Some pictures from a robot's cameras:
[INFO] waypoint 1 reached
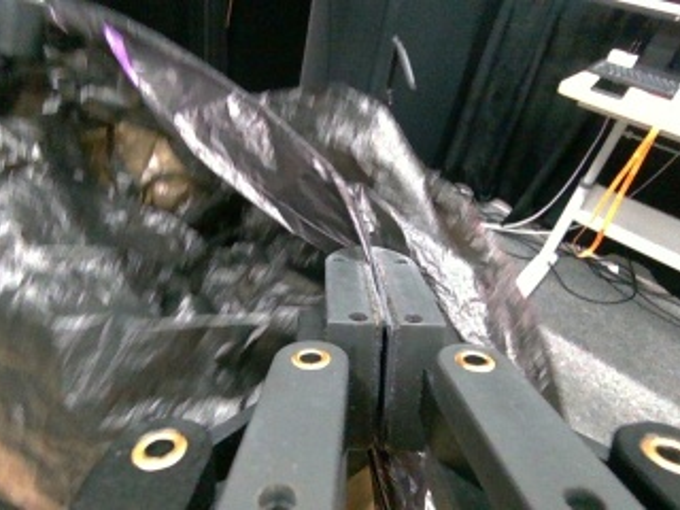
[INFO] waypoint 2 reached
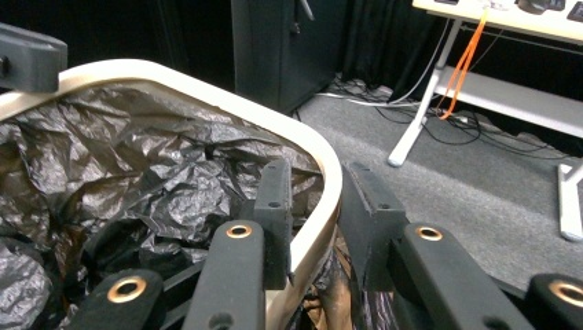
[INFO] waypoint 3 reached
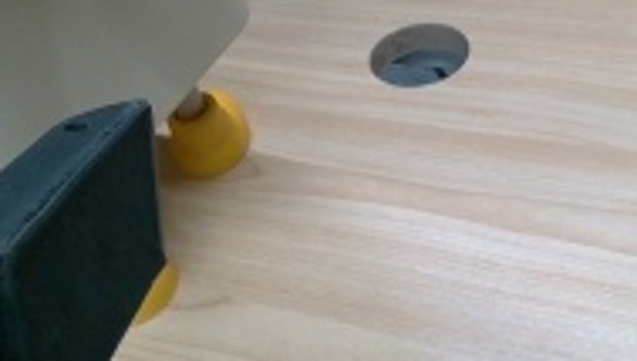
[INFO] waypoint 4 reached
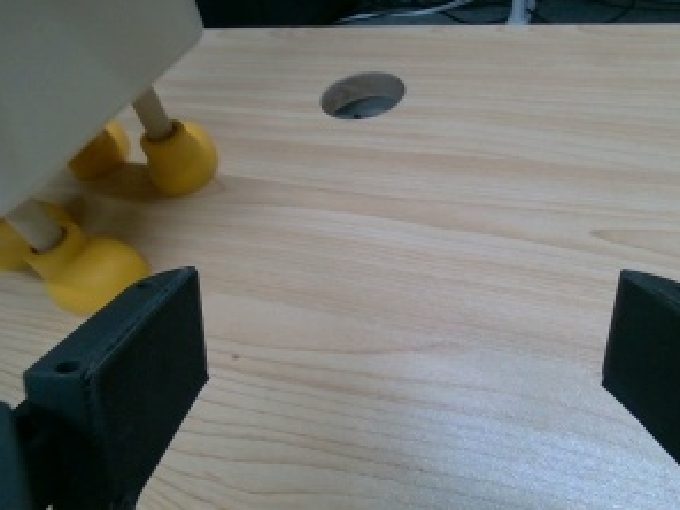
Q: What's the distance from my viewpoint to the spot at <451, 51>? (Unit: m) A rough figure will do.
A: 0.3 meters
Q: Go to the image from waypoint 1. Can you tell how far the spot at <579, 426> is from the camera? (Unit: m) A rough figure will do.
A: 1.2 meters
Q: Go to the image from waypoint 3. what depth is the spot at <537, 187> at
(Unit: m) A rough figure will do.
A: 0.3 meters
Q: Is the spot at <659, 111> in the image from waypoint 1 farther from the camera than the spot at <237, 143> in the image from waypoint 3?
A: yes
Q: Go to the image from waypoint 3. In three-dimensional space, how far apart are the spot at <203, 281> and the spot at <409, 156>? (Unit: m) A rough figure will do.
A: 0.1 meters
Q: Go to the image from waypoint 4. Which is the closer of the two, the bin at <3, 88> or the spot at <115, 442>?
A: the spot at <115, 442>
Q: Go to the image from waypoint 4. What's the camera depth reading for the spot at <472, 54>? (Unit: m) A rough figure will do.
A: 0.3 meters
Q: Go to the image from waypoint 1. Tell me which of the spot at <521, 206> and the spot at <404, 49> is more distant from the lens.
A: the spot at <521, 206>
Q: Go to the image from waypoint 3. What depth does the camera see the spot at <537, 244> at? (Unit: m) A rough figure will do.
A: 0.3 meters
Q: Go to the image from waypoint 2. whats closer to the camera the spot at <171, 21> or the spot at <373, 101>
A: the spot at <171, 21>
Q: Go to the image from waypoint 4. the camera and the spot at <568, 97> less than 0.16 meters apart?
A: no
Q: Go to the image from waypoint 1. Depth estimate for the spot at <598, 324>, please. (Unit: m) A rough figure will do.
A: 1.6 meters
